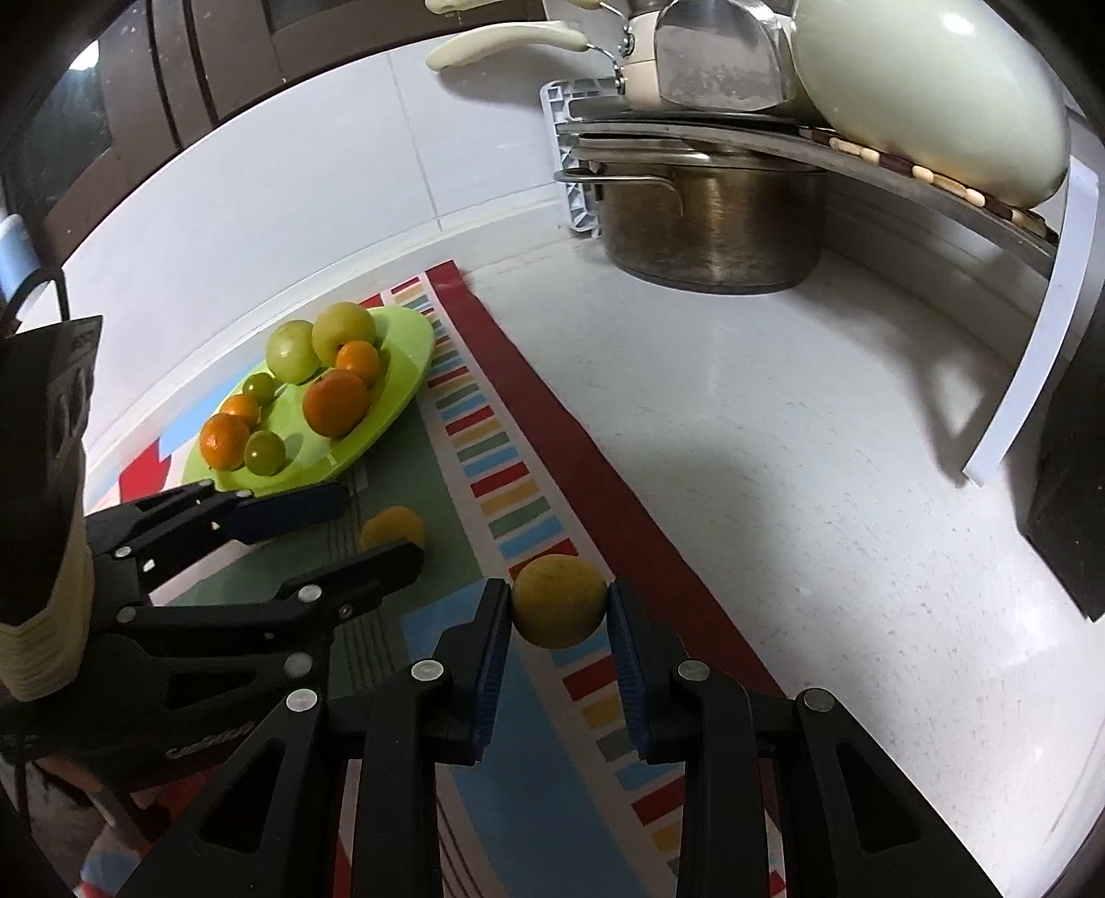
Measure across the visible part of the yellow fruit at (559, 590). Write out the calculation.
Real size ≈ 2.7 cm
Edge pixels: (559, 552), (559, 650)
Size in the image = 650 - 552 = 98 px
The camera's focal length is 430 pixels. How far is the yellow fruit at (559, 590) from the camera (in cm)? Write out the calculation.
Depth = focal length · real size / size in the image = 430 · 2.7 / 98 = 11.8 cm
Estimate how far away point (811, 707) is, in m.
0.06
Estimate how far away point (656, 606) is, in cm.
14.4
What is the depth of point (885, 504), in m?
0.15
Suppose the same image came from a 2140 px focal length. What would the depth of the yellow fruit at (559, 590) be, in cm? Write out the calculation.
Depth = focal length · real size / size in the image = 2140 · 2.7 / 98 = 59.0 cm
